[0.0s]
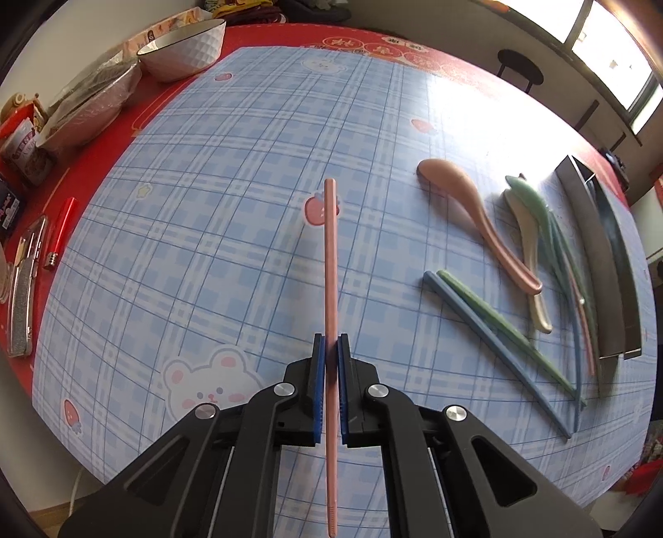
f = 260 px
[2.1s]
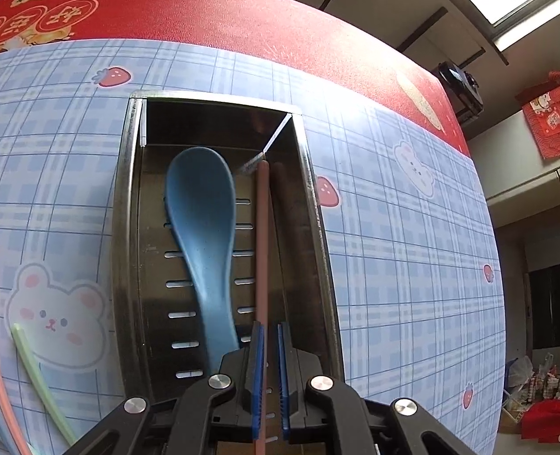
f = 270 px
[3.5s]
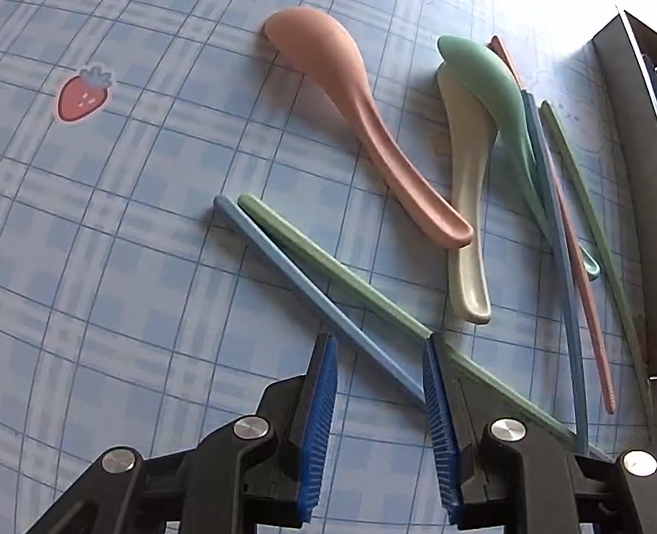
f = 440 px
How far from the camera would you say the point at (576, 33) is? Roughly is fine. About 0.27 m
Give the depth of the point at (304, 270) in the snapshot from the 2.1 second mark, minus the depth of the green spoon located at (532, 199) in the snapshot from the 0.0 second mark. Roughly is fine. -0.03 m
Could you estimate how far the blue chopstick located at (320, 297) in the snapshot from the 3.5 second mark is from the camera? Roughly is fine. About 0.17 m
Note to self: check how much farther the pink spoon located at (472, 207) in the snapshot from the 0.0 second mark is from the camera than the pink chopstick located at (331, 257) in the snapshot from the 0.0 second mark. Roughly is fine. About 0.03 m
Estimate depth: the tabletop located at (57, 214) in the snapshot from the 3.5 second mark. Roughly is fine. About 0.15 m
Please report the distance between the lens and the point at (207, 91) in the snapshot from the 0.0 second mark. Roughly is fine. About 0.23 m
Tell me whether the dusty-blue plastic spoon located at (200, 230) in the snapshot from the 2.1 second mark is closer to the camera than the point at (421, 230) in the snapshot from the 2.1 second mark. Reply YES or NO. YES
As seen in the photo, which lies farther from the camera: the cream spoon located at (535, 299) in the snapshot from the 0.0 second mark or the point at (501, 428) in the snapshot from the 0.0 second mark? The cream spoon located at (535, 299) in the snapshot from the 0.0 second mark
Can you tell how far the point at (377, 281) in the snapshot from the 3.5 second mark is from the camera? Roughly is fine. About 0.18 m
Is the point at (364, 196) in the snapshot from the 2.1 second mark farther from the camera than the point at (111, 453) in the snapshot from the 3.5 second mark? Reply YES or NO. YES
